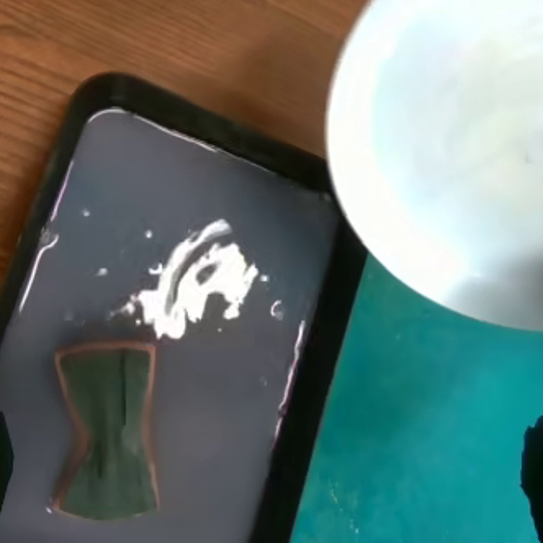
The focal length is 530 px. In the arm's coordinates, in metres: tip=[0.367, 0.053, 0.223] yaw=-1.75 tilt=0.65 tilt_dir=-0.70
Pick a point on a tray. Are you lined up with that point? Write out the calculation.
Tray: pixel (462, 429)
Spot straight below the gripper: (133, 345)
Error right in the picture: about 0.235 m
Error up in the picture: about -0.066 m
Picture right, in the arm's axes = (cos(yaw), sin(yaw)) = (cos(-1.75), sin(-1.75)) = (-0.178, -0.984)
Picture up, in the arm's axes = (-sin(yaw), cos(yaw)) = (0.984, -0.178)
Move = error right * picture right + error up * picture up = 0.235 * (-0.178, -0.984) + (-0.066) * (0.984, -0.178) = (-0.107, -0.219) m
New position = tip + move = (0.367, 0.053) + (-0.107, -0.219) = (0.260, -0.166) m
Length of the move = sqrt((-0.107)^2 + (-0.219)^2) = 0.244 m
Lined up (within 0.02 m)? 0.244 >= 0.02, so no
